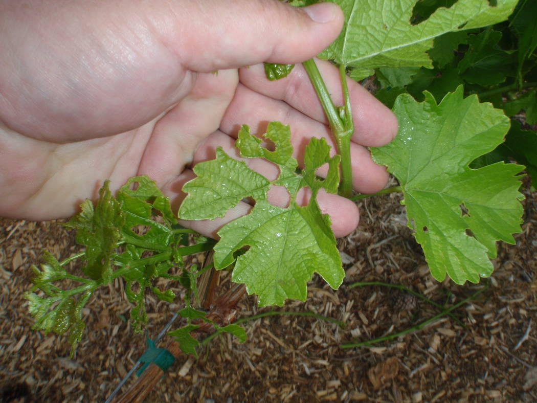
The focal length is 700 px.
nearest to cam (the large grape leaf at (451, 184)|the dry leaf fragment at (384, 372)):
The large grape leaf.
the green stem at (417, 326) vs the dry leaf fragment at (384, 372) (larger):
The green stem.
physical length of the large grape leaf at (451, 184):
7.7 cm.
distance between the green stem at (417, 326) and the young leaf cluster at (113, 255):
18.6 cm.
